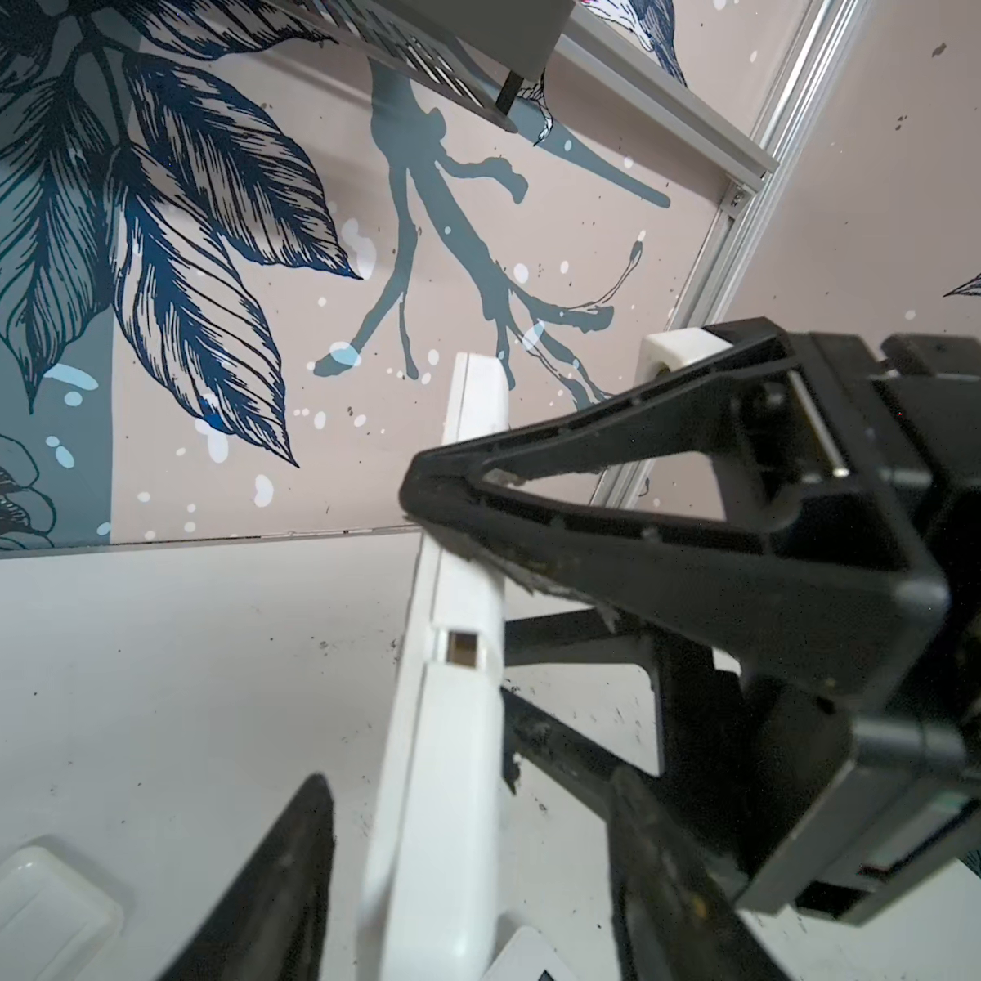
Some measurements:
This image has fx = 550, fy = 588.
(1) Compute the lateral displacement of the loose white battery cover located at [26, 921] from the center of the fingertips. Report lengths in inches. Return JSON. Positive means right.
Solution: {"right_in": -6.7}
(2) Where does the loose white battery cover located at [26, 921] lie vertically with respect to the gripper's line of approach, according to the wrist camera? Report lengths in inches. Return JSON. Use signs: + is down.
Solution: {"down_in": 6.0}
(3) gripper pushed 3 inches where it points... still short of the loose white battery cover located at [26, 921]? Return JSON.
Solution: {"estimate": false}
